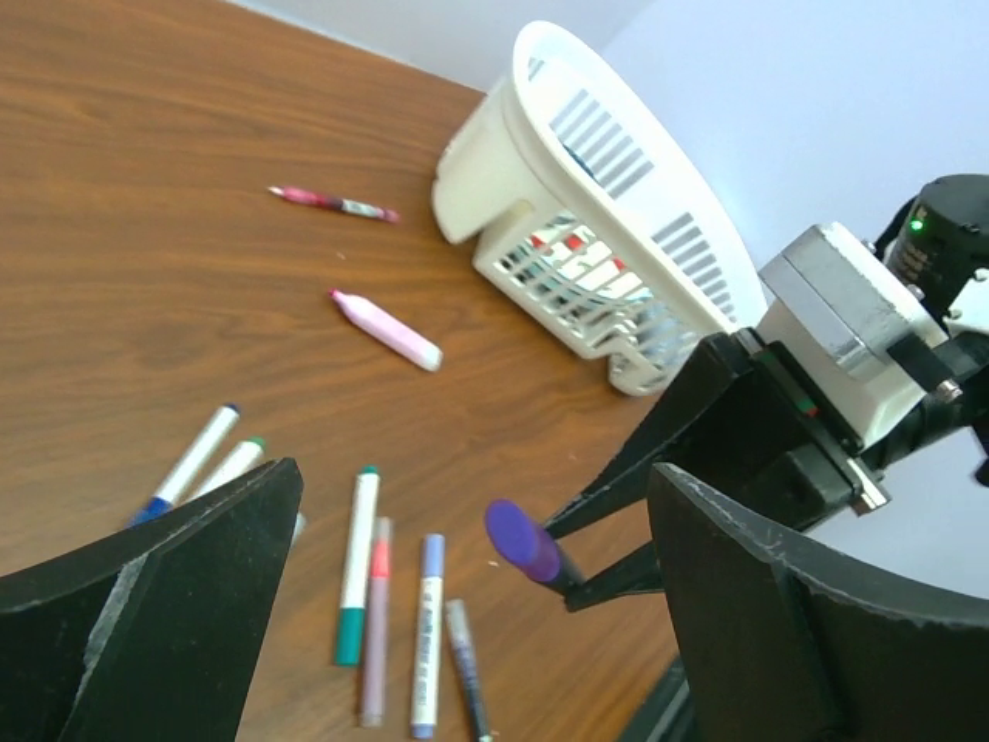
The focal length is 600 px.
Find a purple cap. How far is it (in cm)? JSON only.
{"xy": [524, 541], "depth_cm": 21.0}
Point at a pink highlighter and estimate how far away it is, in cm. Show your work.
Pixel: (385, 328)
Endpoints: (329, 291), (439, 364)
Size in the image = √((439 − 329)² + (364 − 291)²) = 132 px
Actual size ≈ 10.2 cm
Distance = focal length × actual size / size in the image = 600 × 10.2 / 132 = 46.4 cm
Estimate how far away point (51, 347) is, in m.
0.308
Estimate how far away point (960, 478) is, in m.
0.687
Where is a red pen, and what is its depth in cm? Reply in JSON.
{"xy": [331, 206], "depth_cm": 50.1}
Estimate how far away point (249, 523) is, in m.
0.119
